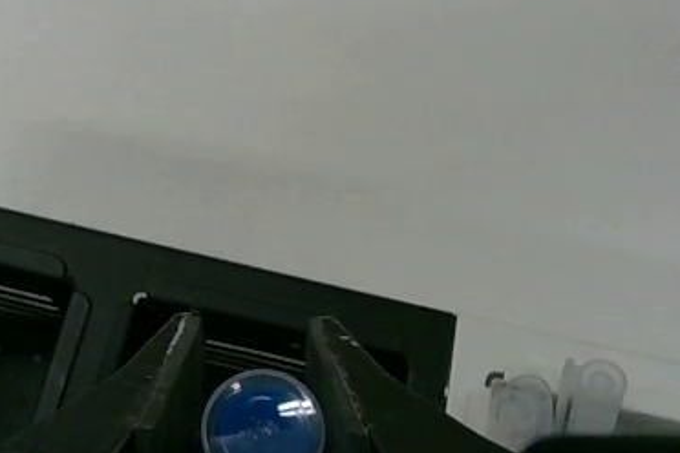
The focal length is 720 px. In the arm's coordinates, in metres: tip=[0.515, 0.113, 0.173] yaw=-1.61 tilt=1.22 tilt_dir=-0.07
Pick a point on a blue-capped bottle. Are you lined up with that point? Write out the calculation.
Blue-capped bottle: at (264, 433)
Where the gripper would land if it went straight down: (218, 420)
Offset right in the picture ≈ -0.001 m
Offset up in the picture ≈ -0.023 m
Picture right, in the arm's axes = (cos(yaw), sin(yaw)) = (cos(-1.61), sin(-1.61)) = (-0.039, -0.999)
Picture up, in the arm's axes = (-sin(yaw), cos(yaw)) = (0.999, -0.039)
Move = offset right · picture right + offset up · picture up = -0.001 · (-0.039, -0.999) + (-0.023) · (0.999, -0.039) = (-0.023, 0.002) m
New position = tip + move = (0.515, 0.113) + (-0.023, 0.002) = (0.492, 0.115) m
Distance to move = √((-0.023)² + 0.002²) = 0.023 m
Lined up (within 0.02 m)? 0.023 ≥ 0.02, so no
